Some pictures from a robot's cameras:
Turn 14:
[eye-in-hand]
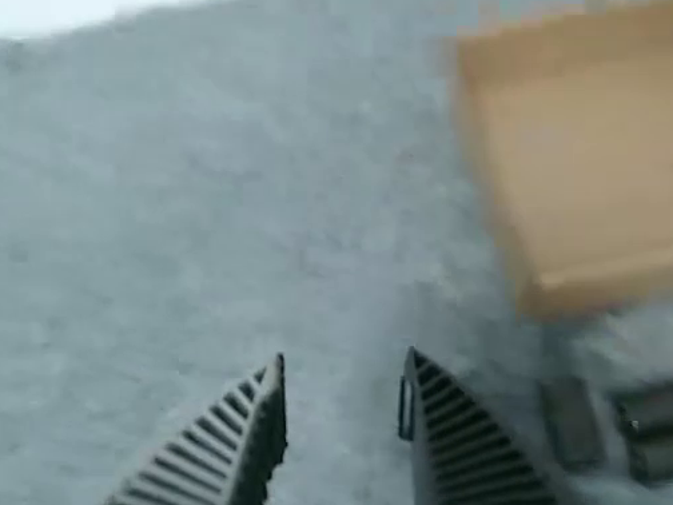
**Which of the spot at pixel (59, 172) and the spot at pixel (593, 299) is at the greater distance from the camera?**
The spot at pixel (59, 172)

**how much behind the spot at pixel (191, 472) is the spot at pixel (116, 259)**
20.9 cm

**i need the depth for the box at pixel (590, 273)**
23.4 cm

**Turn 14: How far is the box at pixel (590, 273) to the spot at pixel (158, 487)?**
19.5 cm

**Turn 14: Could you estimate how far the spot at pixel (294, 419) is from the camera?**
24.6 cm

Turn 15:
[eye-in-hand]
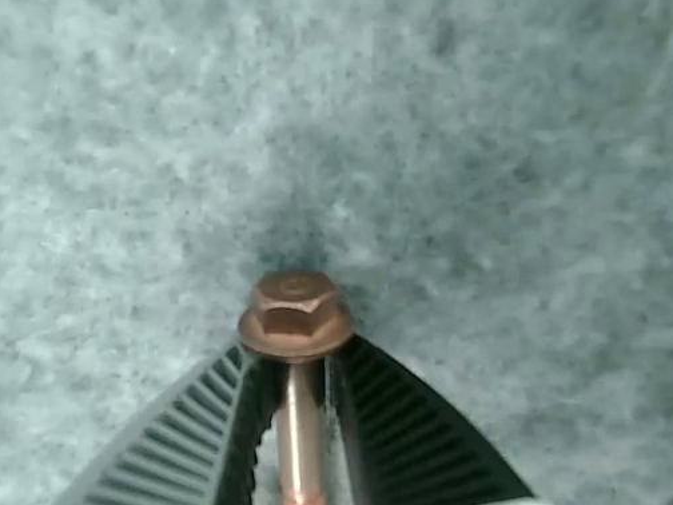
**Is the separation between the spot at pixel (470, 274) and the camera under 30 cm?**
Yes

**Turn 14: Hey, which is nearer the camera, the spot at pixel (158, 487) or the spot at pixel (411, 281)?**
The spot at pixel (158, 487)

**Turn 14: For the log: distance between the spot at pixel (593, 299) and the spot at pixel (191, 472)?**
19.6 cm

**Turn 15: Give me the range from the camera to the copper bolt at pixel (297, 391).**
11.2 cm

